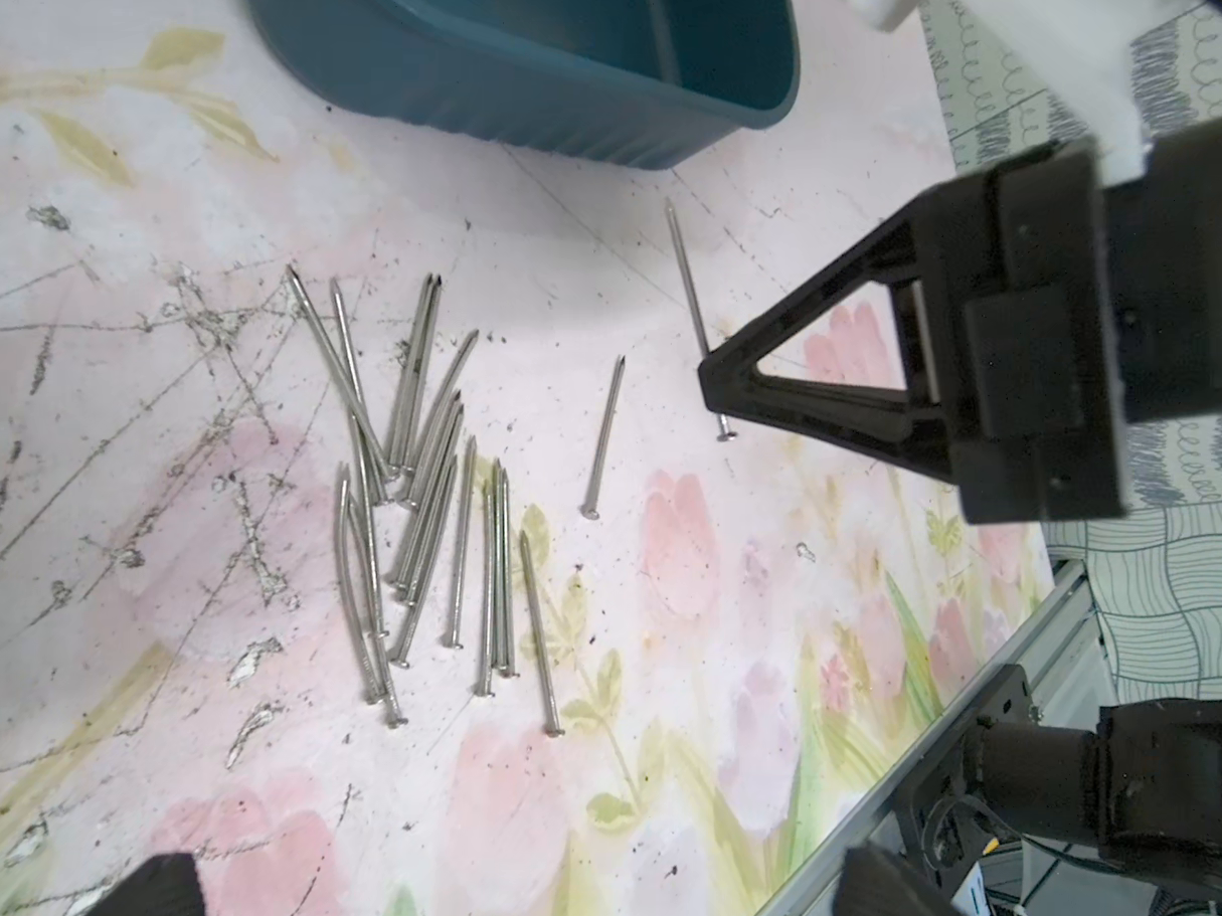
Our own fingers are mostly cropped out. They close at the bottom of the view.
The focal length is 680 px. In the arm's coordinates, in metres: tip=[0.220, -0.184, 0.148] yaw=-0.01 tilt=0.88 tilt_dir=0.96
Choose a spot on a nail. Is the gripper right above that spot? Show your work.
Nail: pixel (587, 508)
Where the gripper would land: (266, 776)
Gap right in the image ≈ 0.125 m
Gap up in the image ≈ 0.092 m
Image right, in the arm's axes = (cos(yaw), sin(yaw)) = (cos(-0.01), sin(-0.01)) = (1.000, -0.010)
Image up, in the arm's axes = (-sin(yaw), cos(yaw)) = (0.010, 1.000)
Move = gap right * image right + gap up * image up = 0.125 * (1.000, -0.010) + 0.092 * (0.010, 1.000) = (0.126, 0.091) m
New position = tip + move = (0.220, -0.184) + (0.126, 0.091) = (0.346, -0.093) m
Distance to move = sqrt(0.126^2 + 0.091^2) = 0.155 m
Lined up (within 0.02 m)? 0.155 >= 0.02, so no
